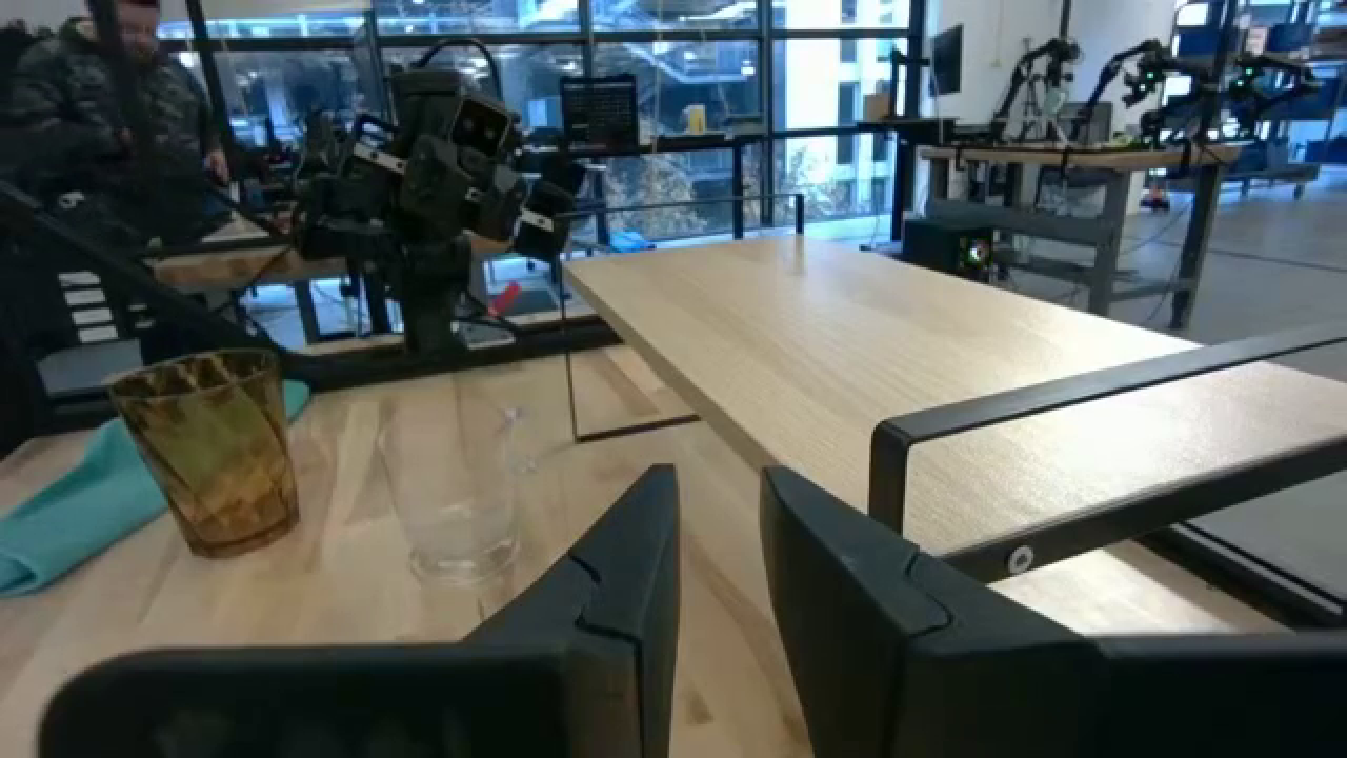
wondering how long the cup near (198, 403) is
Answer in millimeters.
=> 130 mm
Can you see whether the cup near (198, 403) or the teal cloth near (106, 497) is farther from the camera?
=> The teal cloth
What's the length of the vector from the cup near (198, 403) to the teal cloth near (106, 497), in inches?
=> 6.7 in
